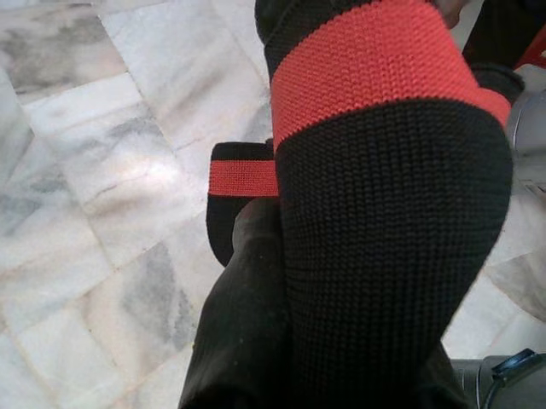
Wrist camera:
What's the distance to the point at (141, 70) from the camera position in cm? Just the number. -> 97.6
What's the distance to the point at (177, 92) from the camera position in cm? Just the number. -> 95.3
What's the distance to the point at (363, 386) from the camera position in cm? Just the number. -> 6.2
